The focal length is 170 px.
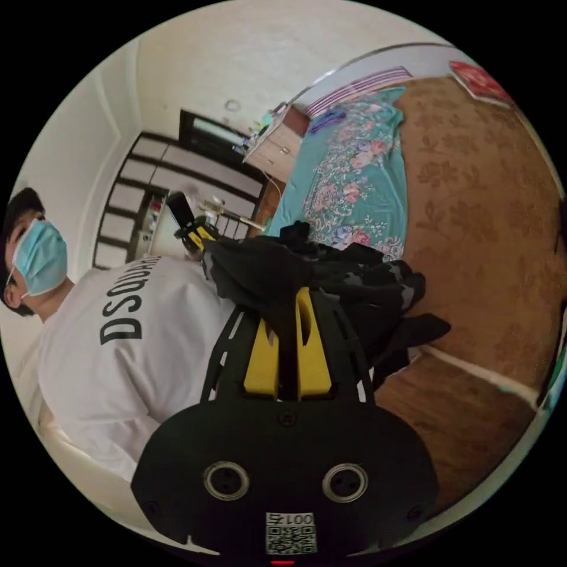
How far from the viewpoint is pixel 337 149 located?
0.912 m

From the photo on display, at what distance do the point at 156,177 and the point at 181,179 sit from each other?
0.491 metres

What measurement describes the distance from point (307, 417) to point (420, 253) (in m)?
0.648

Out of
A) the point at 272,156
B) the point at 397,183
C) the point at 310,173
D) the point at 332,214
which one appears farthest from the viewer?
the point at 272,156

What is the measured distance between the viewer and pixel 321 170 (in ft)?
3.302

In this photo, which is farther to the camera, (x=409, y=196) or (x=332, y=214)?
(x=332, y=214)

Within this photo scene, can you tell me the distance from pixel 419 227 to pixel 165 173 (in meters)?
3.690

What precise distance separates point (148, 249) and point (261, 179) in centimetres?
268.6

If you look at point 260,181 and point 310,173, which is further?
point 260,181

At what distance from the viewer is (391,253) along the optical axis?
1.791 feet

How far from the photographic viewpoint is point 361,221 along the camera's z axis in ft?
2.238

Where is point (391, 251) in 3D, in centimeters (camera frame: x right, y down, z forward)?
(41.4, -14.6, 55.0)

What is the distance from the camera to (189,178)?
7.867ft

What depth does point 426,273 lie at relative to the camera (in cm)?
42.8

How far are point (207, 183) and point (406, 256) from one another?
11.131 feet

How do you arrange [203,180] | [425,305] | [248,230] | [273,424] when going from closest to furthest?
[273,424] < [425,305] < [203,180] < [248,230]

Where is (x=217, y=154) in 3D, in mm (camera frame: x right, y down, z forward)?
(-1253, -2554, 2379)

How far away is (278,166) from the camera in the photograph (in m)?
2.015

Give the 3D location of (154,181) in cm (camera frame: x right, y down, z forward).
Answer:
(-237.0, -197.3, 209.1)

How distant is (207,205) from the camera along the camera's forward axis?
203.8cm

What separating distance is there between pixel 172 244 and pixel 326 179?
125.96 inches

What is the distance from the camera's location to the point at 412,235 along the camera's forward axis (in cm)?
48.6

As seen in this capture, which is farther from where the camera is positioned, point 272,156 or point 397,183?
point 272,156
